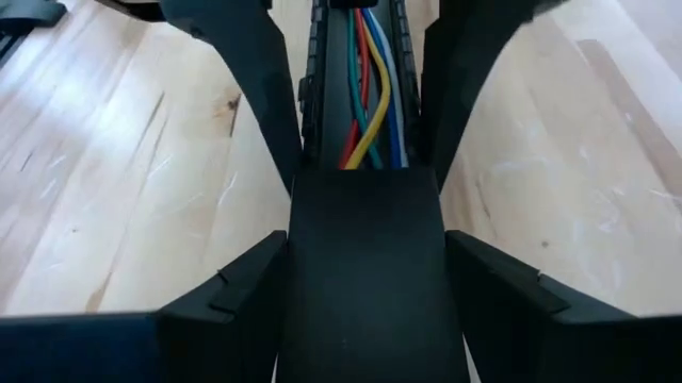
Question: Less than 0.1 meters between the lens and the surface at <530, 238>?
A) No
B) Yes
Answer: A)

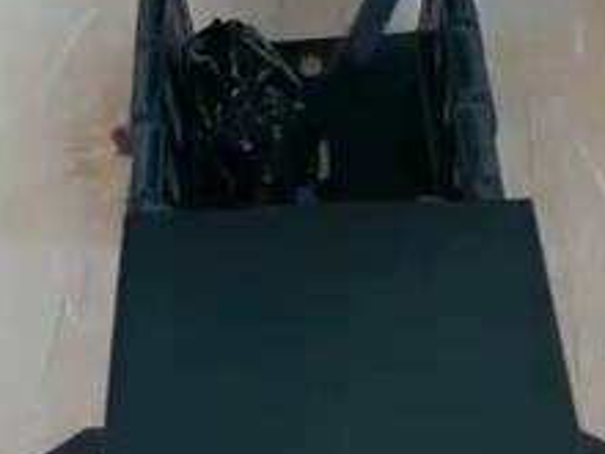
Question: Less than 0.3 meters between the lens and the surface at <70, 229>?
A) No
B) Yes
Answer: B)

